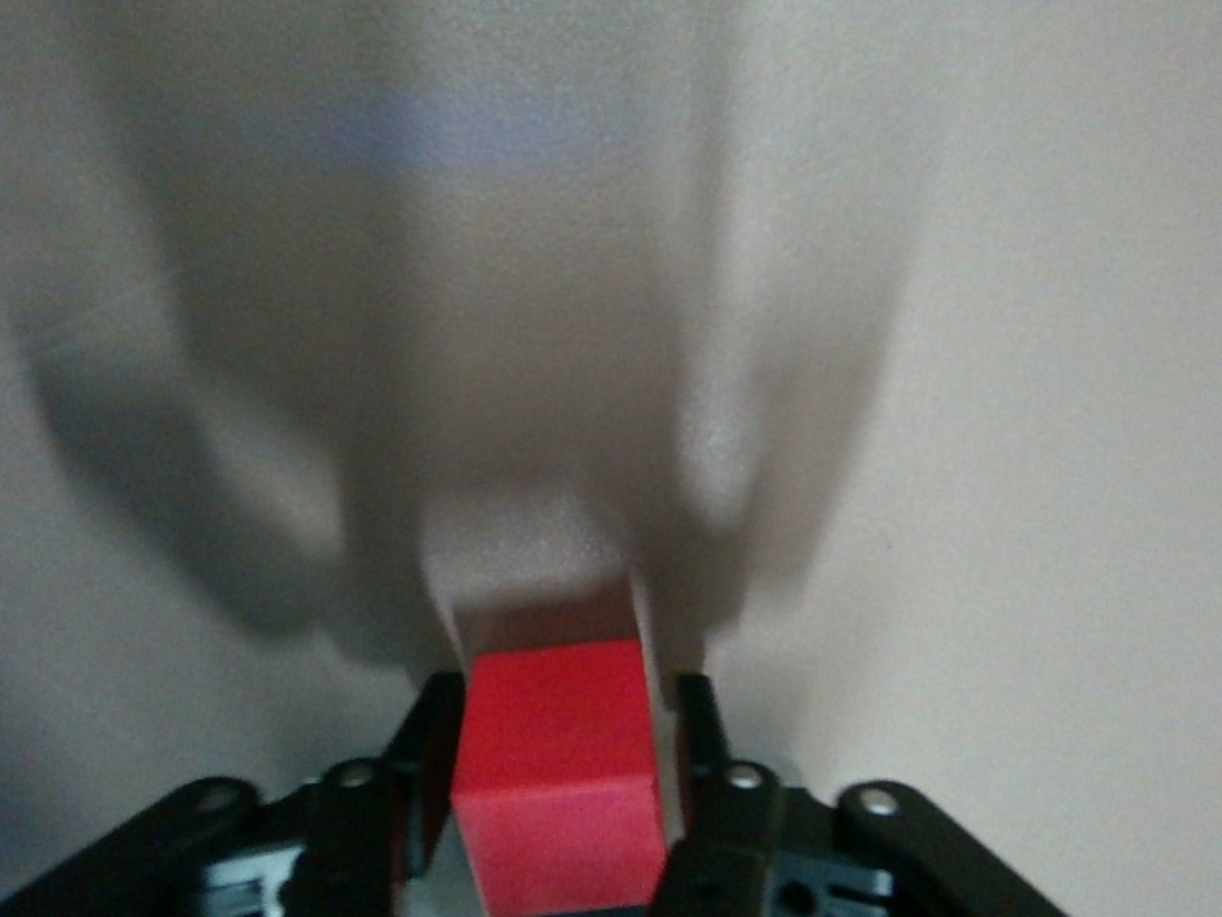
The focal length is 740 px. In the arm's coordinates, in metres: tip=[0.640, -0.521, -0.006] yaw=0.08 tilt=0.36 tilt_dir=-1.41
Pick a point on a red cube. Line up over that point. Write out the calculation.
Red cube: pixel (558, 807)
Where the gripper would land: (570, 746)
Error right in the picture ≈ 0.000 m
Error up in the picture ≈ 0.023 m (measured in the arm's xy plane; from this camera angle, the point appears below the landing spot)
Picture right, in the arm's axes = (cos(yaw), sin(yaw)) = (cos(0.08), sin(0.08)) = (0.997, 0.080)
Picture up, in the arm's axes = (-sin(yaw), cos(yaw)) = (-0.080, 0.997)
Move = error right × picture right + error up × picture up = 0.000 × (0.997, 0.080) + 0.023 × (-0.080, 0.997) = (-0.002, 0.023) m
Goal = tip + move = (0.640, -0.521) + (-0.002, 0.023) = (0.638, -0.498) m
Length of the move = √((-0.002)² + 0.023²) = 0.023 m
Already lined up (within 0.02 m)? 0.023 ≥ 0.02, so no
